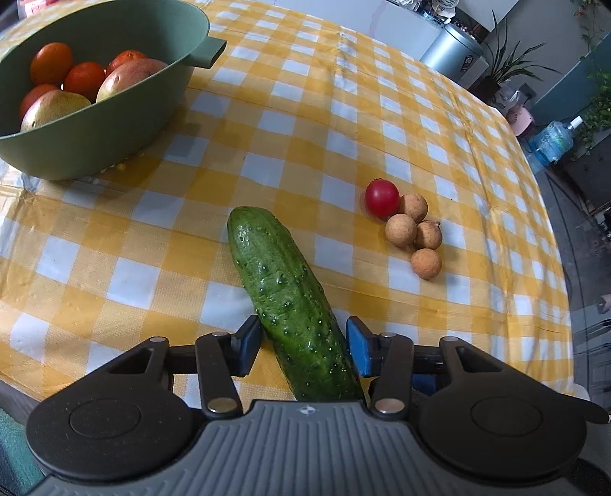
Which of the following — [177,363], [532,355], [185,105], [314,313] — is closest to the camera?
[177,363]

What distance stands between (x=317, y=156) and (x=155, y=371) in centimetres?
20.9

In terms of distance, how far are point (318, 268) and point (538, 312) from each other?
302 mm

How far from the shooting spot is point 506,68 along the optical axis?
1.23 metres

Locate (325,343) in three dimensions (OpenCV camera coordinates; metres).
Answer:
(0.009, 0.043, 0.133)

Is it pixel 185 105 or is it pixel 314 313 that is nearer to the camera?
pixel 314 313

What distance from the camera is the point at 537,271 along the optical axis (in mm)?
299

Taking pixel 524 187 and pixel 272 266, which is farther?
pixel 524 187

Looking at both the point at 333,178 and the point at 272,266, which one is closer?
the point at 272,266

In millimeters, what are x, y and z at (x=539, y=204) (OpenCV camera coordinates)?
(430, -94, 390)

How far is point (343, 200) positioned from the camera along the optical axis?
22.5cm

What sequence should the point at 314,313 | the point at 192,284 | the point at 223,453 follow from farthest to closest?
the point at 192,284 > the point at 314,313 > the point at 223,453

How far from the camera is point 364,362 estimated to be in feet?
0.35

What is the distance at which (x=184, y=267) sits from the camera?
165 millimetres

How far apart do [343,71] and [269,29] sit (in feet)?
0.42

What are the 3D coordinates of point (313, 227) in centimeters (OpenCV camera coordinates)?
(0.5, -2.0, 20.6)

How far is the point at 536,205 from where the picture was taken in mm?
381

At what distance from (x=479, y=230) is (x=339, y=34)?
1.219 ft

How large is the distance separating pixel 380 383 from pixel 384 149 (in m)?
0.25

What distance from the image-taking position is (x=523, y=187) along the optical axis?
0.38 meters

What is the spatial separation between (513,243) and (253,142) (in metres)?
0.33

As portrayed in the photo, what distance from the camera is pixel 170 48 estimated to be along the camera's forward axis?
0.19 metres

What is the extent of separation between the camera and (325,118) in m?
0.26
